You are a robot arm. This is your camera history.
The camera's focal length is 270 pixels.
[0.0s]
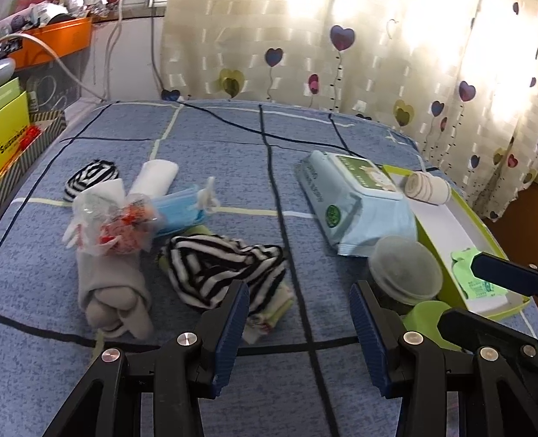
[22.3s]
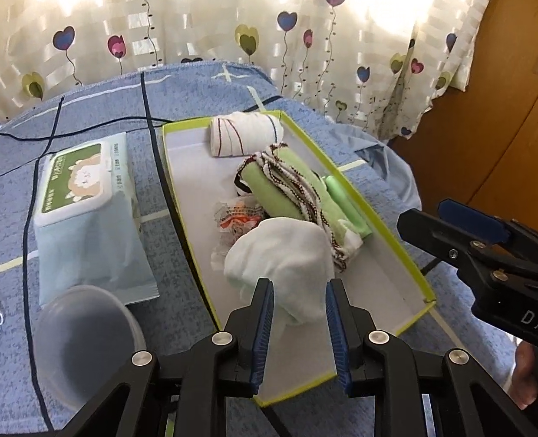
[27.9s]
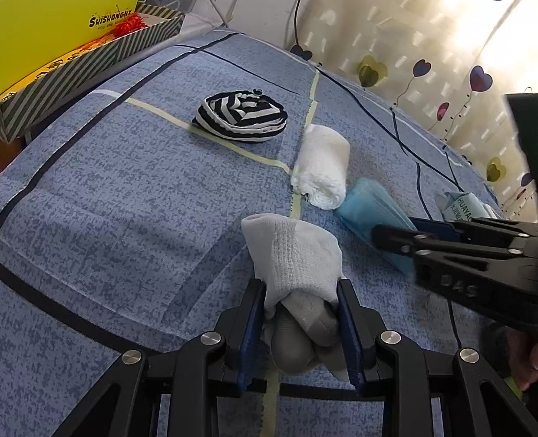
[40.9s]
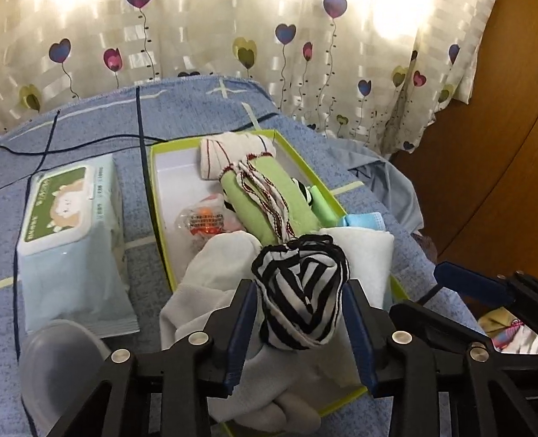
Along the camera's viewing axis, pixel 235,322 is 88 millimeters out.
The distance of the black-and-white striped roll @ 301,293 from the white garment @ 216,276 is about 54 millimeters.
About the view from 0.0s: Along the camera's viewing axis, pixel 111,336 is 159 millimeters out.
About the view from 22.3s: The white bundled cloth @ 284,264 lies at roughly 149 millimeters from the camera.
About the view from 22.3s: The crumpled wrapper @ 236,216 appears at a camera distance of 208 millimeters.
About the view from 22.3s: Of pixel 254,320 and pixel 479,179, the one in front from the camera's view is pixel 254,320.
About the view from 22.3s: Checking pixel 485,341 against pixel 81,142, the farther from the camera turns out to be pixel 81,142.
